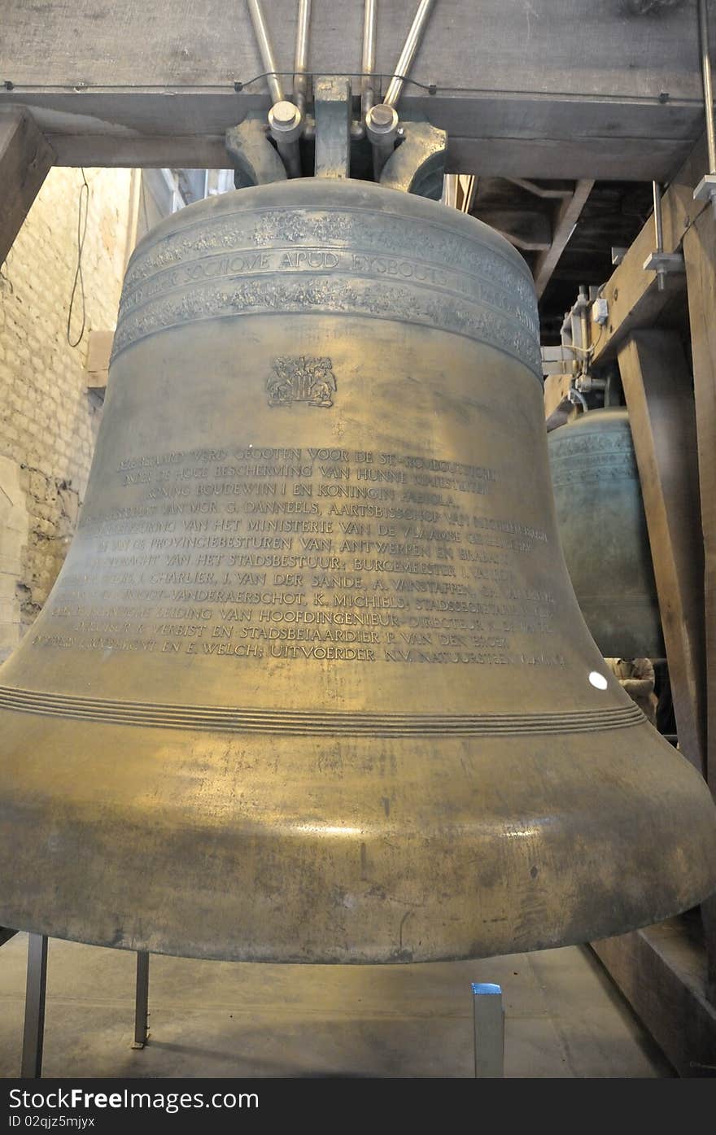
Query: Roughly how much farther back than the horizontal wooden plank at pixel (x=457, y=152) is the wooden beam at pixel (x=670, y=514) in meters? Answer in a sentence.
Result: From the viewpoint, the wooden beam at pixel (x=670, y=514) is farther than the horizontal wooden plank at pixel (x=457, y=152) by approximately 0.44 meters.
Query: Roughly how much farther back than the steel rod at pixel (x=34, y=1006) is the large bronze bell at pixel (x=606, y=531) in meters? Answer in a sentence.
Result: From the viewpoint, the large bronze bell at pixel (x=606, y=531) is farther than the steel rod at pixel (x=34, y=1006) by approximately 1.24 meters.
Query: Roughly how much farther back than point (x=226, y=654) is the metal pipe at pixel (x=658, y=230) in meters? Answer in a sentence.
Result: From the viewpoint, the metal pipe at pixel (x=658, y=230) is farther than point (x=226, y=654) by approximately 1.09 meters.
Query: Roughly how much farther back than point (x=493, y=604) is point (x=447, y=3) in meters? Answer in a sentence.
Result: From the viewpoint, point (x=447, y=3) is farther than point (x=493, y=604) by approximately 0.71 meters.
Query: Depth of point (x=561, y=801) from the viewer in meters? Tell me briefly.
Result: The depth of point (x=561, y=801) is 1.53 meters.
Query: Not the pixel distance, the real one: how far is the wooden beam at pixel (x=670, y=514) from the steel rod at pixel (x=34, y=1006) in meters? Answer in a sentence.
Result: The estimated distance from the steel rod at pixel (x=34, y=1006) to the wooden beam at pixel (x=670, y=514) is 2.14 meters.
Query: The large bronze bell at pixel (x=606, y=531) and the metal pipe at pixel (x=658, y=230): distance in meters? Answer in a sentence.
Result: Between the large bronze bell at pixel (x=606, y=531) and the metal pipe at pixel (x=658, y=230), the distance is 1.02 meters.
